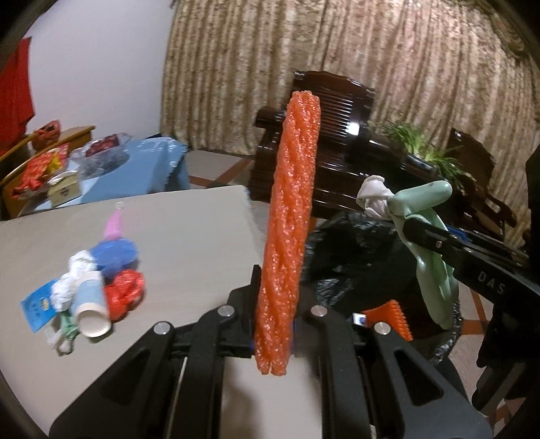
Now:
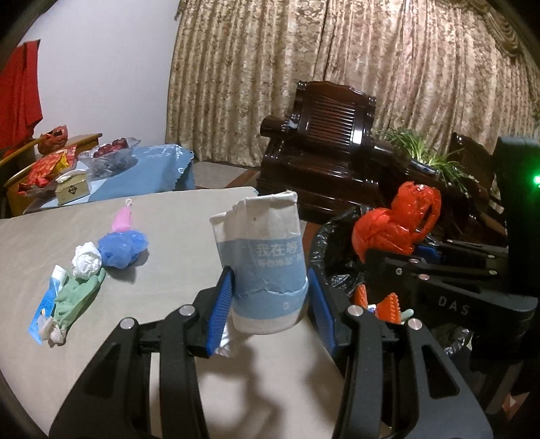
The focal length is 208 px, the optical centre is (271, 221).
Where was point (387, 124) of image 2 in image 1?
[385, 116]
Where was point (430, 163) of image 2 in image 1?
[427, 158]
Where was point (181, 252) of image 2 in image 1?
[171, 259]
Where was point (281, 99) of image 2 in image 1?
[278, 88]
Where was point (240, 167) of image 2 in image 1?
[234, 156]
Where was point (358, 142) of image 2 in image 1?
[355, 134]
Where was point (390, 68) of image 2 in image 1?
[390, 61]
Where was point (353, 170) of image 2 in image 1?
[349, 163]
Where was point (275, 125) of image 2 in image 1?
[270, 116]
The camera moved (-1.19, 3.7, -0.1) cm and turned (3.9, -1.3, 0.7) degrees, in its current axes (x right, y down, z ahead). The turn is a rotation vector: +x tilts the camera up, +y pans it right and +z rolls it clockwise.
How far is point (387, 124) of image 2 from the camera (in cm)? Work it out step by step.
In image 1: (385, 116)
Lens distortion: too large to triangulate
Estimated depth ≈ 152.6 cm
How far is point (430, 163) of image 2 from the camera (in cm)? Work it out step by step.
In image 1: (427, 158)
Lens distortion: too large to triangulate
Estimated depth ≈ 119.5 cm
